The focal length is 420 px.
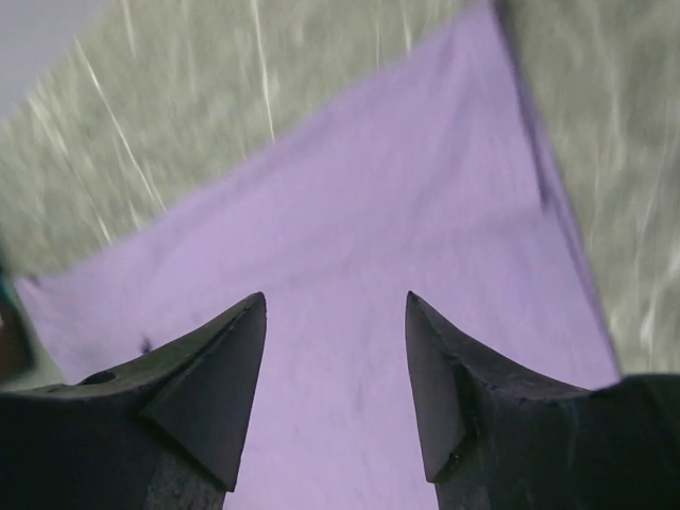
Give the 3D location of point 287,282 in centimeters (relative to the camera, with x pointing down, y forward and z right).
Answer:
(2.4, 34.3, -5.0)

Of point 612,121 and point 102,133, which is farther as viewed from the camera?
point 102,133

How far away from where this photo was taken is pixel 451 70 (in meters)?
0.247

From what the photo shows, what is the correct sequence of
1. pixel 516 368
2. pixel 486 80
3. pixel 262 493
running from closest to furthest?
pixel 516 368 < pixel 486 80 < pixel 262 493

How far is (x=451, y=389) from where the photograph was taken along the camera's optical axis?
0.080 m

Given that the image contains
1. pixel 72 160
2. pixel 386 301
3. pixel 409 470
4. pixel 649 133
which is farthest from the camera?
pixel 72 160

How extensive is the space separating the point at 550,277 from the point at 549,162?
2.60 inches

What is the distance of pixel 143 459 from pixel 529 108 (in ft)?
0.790

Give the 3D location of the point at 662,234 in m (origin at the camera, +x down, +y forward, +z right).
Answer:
(-0.010, 0.213, 0.162)

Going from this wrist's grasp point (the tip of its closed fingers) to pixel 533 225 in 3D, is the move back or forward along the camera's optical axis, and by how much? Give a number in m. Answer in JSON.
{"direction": "forward", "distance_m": 0.091}

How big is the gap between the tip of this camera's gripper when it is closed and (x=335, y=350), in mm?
193

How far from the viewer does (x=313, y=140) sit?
0.304m

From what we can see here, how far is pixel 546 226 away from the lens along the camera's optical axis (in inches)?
9.35

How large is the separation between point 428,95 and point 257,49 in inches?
5.54

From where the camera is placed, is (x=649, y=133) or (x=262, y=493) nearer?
(x=649, y=133)

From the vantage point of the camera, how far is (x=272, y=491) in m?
0.411

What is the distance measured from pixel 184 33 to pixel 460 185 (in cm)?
26.2

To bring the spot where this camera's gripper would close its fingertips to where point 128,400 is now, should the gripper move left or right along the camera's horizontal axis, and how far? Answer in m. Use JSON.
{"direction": "left", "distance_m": 0.026}

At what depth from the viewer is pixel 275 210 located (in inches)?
13.17

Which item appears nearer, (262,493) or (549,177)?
(549,177)

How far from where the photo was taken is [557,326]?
245 millimetres

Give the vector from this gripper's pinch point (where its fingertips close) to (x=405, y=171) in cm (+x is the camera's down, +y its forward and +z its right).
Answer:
(-7.2, 12.5, 4.3)

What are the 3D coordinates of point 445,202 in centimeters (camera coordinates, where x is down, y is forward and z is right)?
(-3.2, 26.5, 6.2)

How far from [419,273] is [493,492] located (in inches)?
8.55

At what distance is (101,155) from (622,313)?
0.480 meters

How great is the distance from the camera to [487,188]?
25.1cm

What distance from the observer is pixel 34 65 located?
0.438 m
